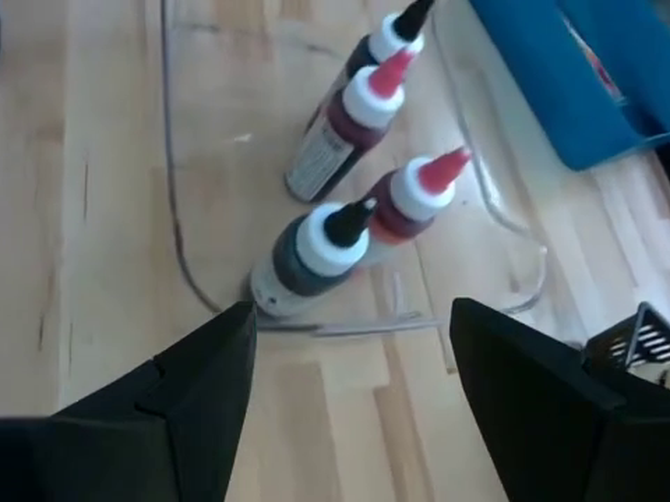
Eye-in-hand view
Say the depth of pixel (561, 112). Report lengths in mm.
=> Roughly 419 millimetres from the viewpoint.
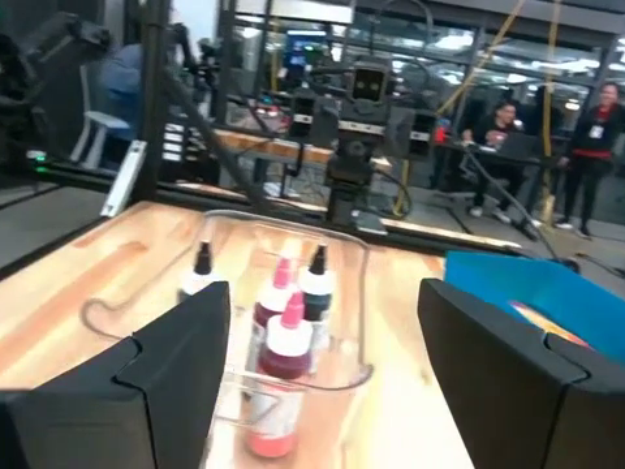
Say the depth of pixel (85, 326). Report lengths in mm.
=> Roughly 386 millimetres from the viewpoint.
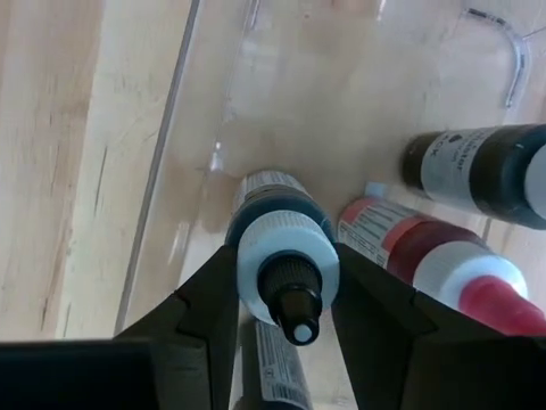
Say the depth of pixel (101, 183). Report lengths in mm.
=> Roughly 187 millimetres from the viewpoint.
